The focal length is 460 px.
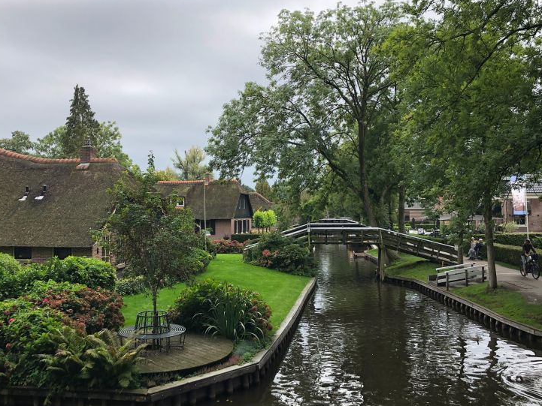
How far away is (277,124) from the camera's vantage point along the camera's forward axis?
33.0m

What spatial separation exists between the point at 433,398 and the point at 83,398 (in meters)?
8.09

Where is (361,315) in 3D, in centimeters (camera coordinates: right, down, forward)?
(403, 499, 2042)

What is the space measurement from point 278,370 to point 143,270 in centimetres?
489

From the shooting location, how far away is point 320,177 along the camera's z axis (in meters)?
37.2

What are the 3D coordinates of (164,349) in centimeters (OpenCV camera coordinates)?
(-289, 397, 1240)

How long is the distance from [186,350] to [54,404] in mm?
3471

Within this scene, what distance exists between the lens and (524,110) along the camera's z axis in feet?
50.3

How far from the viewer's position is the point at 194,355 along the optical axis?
39.6 ft

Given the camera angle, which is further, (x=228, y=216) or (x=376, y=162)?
(x=228, y=216)

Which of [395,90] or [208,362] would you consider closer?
[208,362]

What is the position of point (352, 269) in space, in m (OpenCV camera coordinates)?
(6.64, 5.43, 37.41)

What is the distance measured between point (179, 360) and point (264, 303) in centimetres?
436

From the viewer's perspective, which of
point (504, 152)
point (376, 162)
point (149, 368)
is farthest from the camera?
point (376, 162)

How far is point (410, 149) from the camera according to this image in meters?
24.1

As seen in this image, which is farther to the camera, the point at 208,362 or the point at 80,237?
the point at 80,237

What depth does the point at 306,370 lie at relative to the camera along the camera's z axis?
13.3m

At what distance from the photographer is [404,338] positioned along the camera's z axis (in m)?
16.7

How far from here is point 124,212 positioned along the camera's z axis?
11.8 metres

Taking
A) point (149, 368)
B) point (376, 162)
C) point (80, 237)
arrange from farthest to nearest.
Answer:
point (376, 162), point (80, 237), point (149, 368)

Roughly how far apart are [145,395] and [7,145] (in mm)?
77622

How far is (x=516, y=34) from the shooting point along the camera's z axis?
16437mm

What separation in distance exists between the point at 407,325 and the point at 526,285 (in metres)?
6.85
